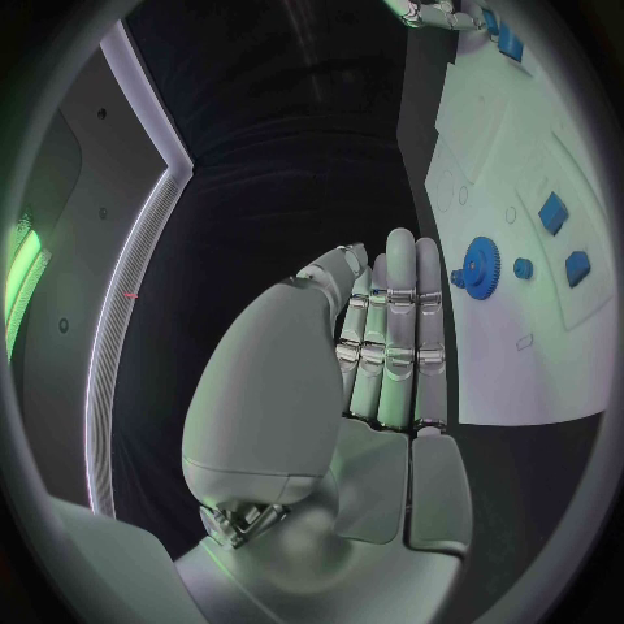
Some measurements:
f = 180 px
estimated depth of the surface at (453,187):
20.4 centimeters
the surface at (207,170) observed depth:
127.2 centimeters
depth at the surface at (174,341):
89.4 centimeters
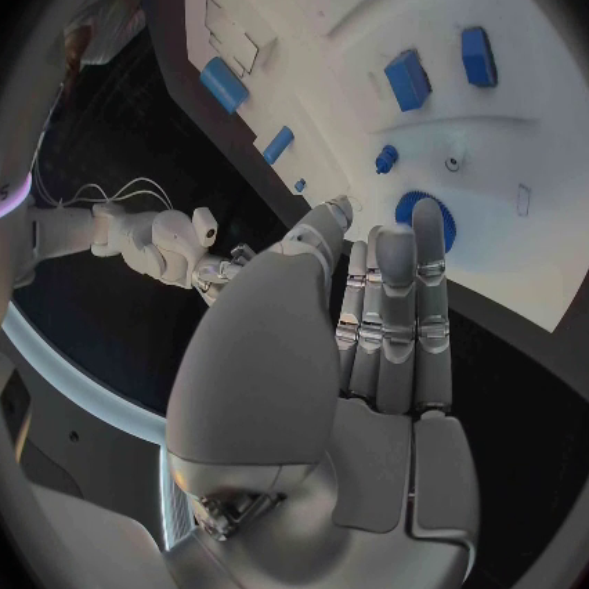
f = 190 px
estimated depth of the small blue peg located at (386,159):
11.7 centimeters
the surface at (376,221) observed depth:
21.7 centimeters
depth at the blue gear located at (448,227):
11.7 centimeters
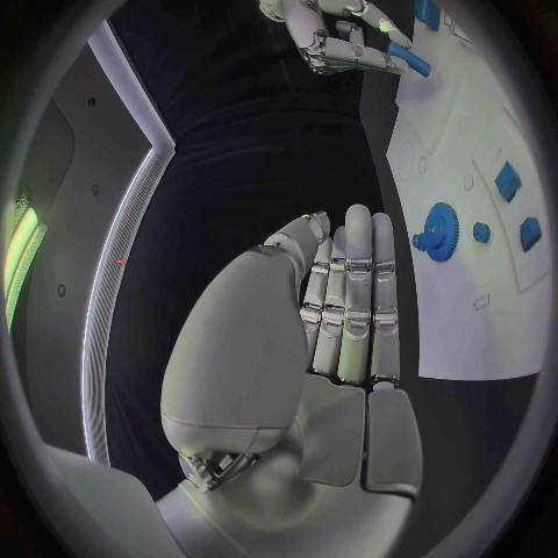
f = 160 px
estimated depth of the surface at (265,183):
87.2 centimeters
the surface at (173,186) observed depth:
117.1 centimeters
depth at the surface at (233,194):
92.3 centimeters
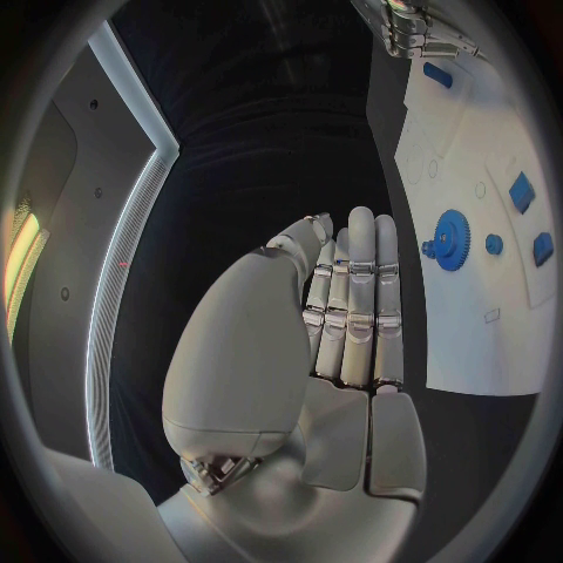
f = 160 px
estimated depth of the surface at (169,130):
138.5 centimeters
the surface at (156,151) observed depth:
131.8 centimeters
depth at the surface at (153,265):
105.9 centimeters
